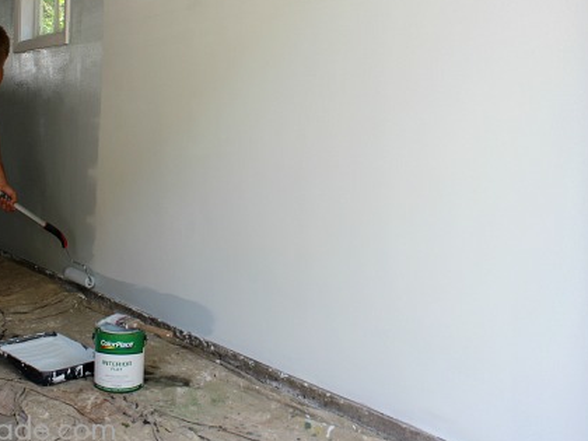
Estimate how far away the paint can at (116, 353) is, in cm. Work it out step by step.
Edges: (113, 324), (113, 393)
Physical size ≈ 20.6 cm
Size in the image = 393 - 324 = 69 px
Focal length ≈ 700 px
Distance = focal length · physical size / size in the image = 700 · 20.6 / 69 = 209.0 cm
